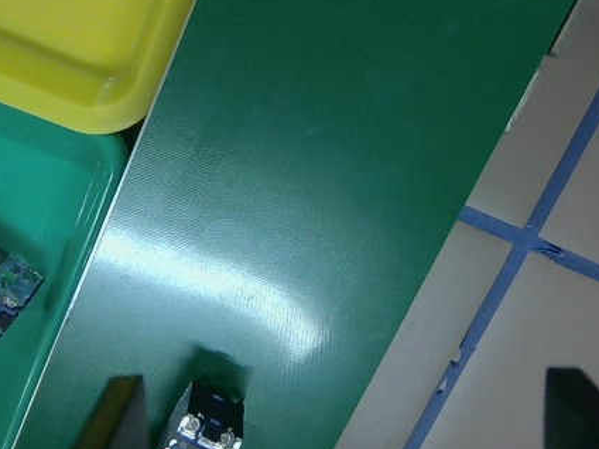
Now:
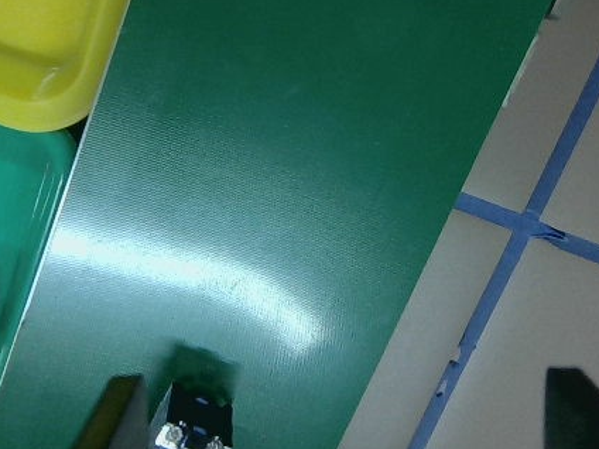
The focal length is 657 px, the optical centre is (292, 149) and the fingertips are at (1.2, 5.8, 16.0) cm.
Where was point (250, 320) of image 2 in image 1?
[264, 329]
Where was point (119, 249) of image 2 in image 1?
[153, 261]
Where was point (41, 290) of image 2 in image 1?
[85, 292]
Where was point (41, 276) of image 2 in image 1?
[86, 279]
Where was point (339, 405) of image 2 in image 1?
[339, 408]
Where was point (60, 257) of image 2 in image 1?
[102, 265]
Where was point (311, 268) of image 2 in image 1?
[319, 286]
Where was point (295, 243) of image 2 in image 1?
[307, 263]
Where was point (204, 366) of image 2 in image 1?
[220, 367]
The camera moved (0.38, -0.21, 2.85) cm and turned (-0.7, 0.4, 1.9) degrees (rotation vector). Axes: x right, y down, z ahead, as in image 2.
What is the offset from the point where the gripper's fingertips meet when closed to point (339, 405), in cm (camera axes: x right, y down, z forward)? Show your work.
Same point in image 1: (339, 408)
Lens distortion: small
With the camera's turn undone = (339, 408) rotated by (0.7, -0.4, -1.9) degrees = (343, 397)
Parallax in y = 397 - 405 = -8 px, too small to triangulate
Estimated depth: about 29.1 cm
Right of the camera = (x - centre x) * depth / focal length = (339 - 292) * 29.1 / 657 = 2.1 cm
Down from the camera = (y - centre y) * depth / focal length = (405 - 149) * 29.1 / 657 = 11.3 cm
Offset = (right, down, depth) - fingertips = (2.1, 11.3, 29.1) - (1.2, 5.8, 16.0) = (0.9, 5.5, 13.1) cm
Would the fingertips close on that exact spot? no
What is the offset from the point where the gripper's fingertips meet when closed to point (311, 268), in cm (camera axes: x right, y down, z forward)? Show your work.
Same point in image 1: (319, 286)
Lens distortion: small
With the camera's turn undone = (319, 286) rotated by (0.7, -0.4, -1.9) degrees = (319, 277)
Parallax in y = 277 - 268 = 9 px, too small to triangulate
Estimated depth: about 27.5 cm
Right of the camera = (x - centre x) * depth / focal length = (311 - 292) * 27.5 / 657 = 0.8 cm
Down from the camera = (y - centre y) * depth / focal length = (268 - 149) * 27.5 / 657 = 5.0 cm
Offset = (right, down, depth) - fingertips = (0.8, 5.0, 27.5) - (1.2, 5.8, 16.0) = (-0.4, -0.8, 11.5) cm
Would the fingertips close on that exact spot? no
